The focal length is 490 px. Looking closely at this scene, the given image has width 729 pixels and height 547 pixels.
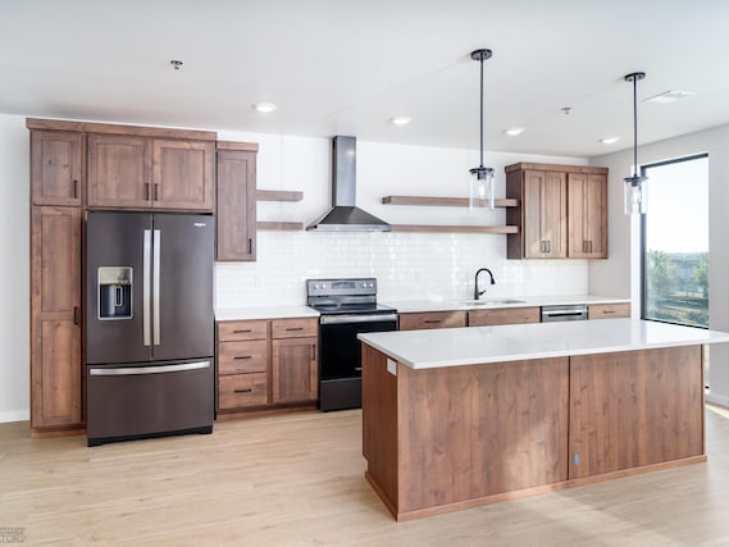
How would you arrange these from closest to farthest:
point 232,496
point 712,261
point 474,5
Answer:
point 474,5
point 232,496
point 712,261

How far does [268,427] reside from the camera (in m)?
4.12

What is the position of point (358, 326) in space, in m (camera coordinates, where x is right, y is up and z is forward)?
(-0.06, -0.49, 4.57)

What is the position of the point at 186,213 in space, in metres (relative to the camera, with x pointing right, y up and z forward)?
(-1.55, 0.52, 4.24)

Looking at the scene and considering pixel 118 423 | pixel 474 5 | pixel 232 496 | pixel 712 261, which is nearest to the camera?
pixel 474 5

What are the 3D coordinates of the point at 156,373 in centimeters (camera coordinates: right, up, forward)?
(-164, -79, 385)

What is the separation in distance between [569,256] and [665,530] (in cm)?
368

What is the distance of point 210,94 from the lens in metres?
3.65

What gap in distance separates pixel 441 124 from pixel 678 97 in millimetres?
1867

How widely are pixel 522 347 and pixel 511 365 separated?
0.58 feet

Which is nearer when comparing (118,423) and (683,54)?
(683,54)

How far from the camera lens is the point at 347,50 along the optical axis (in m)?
2.89

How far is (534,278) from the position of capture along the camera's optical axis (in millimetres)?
6014

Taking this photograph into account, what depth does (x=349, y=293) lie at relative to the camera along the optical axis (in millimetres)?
5155

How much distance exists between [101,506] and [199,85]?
2.76 metres

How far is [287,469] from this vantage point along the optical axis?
3287 millimetres

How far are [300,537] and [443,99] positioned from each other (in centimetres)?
314

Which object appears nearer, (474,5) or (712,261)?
(474,5)

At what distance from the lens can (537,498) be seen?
2.85m

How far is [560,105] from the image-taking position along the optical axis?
4.01 m

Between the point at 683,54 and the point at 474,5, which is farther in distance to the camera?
the point at 683,54

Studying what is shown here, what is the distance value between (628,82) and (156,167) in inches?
144

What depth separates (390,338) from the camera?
2971mm
